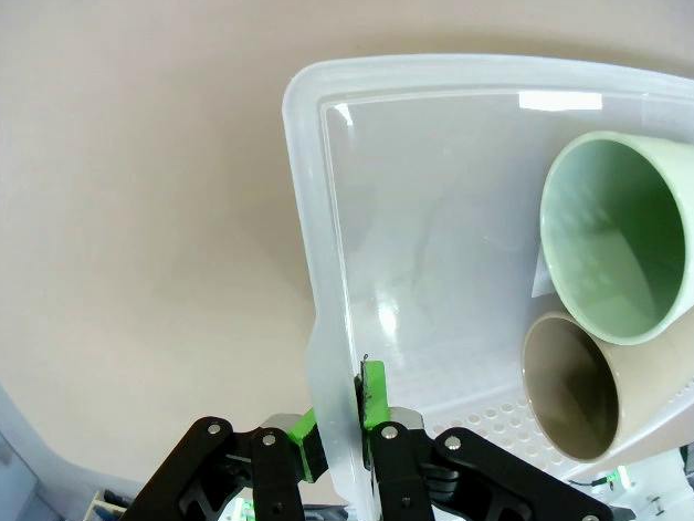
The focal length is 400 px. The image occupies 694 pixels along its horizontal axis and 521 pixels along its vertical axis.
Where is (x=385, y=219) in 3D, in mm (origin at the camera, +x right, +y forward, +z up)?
(19, 196, 20)

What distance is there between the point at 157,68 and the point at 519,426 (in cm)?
29.9

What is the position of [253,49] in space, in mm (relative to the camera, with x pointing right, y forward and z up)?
(-48, 184, 109)

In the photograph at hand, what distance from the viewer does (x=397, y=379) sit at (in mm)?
246

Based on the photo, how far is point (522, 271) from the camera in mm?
218

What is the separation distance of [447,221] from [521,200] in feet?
0.147

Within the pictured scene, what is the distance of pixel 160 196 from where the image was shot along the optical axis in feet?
0.743

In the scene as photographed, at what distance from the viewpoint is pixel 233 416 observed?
318 mm

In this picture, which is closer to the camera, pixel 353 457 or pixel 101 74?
pixel 353 457

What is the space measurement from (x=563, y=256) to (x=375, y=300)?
104 mm

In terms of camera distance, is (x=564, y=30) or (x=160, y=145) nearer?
(x=564, y=30)

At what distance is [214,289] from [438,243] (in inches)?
5.80

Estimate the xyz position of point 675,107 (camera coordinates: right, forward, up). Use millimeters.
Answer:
(193, 166, 91)

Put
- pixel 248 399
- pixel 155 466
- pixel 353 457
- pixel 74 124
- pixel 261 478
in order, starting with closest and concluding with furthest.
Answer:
pixel 261 478 < pixel 353 457 < pixel 74 124 < pixel 248 399 < pixel 155 466

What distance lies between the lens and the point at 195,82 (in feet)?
0.633

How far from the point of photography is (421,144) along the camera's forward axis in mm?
179

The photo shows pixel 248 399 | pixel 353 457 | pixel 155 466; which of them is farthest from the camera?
pixel 155 466

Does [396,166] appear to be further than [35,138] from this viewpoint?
No

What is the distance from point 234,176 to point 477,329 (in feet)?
0.558

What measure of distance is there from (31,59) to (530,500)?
0.330 m

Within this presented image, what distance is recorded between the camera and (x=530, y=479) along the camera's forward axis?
0.079 metres

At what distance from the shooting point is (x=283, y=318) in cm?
26.5

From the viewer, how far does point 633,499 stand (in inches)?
18.46
